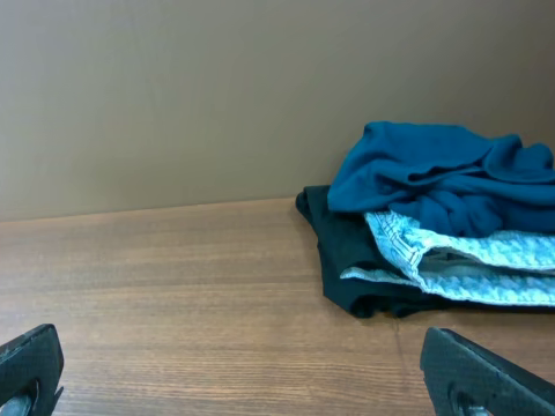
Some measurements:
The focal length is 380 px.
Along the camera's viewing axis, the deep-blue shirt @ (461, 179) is 39 cm out.
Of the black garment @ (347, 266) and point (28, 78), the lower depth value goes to the black garment @ (347, 266).
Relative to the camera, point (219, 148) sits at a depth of 60 cm.
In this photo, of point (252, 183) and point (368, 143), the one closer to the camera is point (368, 143).
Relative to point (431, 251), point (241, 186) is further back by 28 cm.
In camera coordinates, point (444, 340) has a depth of 9 cm.
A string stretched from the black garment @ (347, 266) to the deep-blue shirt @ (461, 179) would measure 14 cm.
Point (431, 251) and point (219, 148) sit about 37 cm from each other.
